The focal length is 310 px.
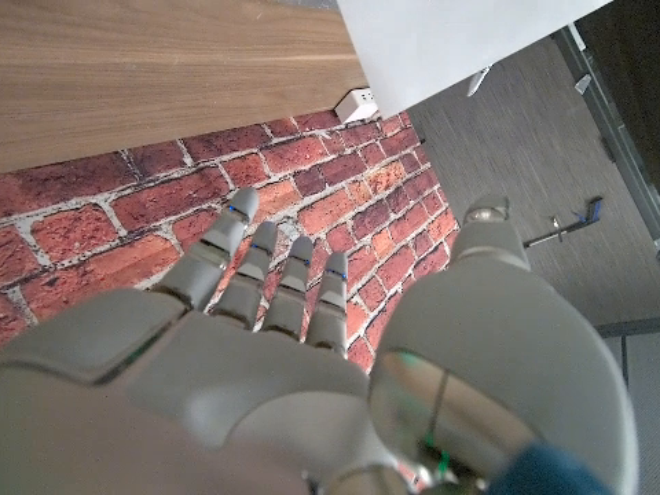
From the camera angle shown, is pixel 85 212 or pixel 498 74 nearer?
pixel 85 212

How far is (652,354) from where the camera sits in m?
1.538

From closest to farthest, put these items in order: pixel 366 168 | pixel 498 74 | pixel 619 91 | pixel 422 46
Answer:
pixel 422 46
pixel 366 168
pixel 619 91
pixel 498 74

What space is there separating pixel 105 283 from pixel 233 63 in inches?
13.17

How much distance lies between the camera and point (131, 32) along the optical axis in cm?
31.2

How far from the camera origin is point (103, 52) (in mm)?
314

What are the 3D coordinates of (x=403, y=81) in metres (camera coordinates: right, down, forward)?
(0.035, -0.072, 0.148)

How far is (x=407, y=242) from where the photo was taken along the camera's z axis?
85.4 centimetres

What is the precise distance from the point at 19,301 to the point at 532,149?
1989 millimetres

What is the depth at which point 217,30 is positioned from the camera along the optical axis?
376mm

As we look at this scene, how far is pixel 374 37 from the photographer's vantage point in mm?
140

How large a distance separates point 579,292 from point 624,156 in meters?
0.712

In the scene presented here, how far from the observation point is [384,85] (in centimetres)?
14.5

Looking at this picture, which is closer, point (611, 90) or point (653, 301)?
point (611, 90)

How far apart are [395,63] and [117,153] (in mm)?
480

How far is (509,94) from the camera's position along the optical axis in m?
1.599

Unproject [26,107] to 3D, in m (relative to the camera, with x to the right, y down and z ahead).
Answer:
(-0.316, -0.134, 0.316)
